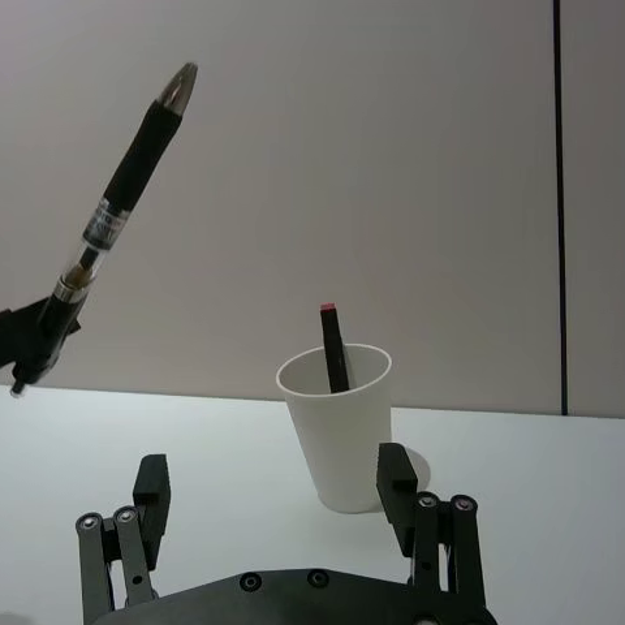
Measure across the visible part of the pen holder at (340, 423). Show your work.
True span ≈ 6.9 cm
Edges: (296, 428), (389, 428)
Apparent span = 389 − 296 = 93 px
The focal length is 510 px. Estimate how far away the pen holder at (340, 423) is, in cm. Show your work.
Distance = focal length × true span ÷ apparent span = 510 × 6.9 ÷ 93 = 37.8 cm
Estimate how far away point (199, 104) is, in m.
0.501
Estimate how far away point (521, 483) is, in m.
0.398
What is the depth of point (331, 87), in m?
0.442
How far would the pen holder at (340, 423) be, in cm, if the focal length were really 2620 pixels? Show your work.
Distance = focal length × true span ÷ apparent span = 2620 × 6.9 ÷ 93 = 194.4 cm
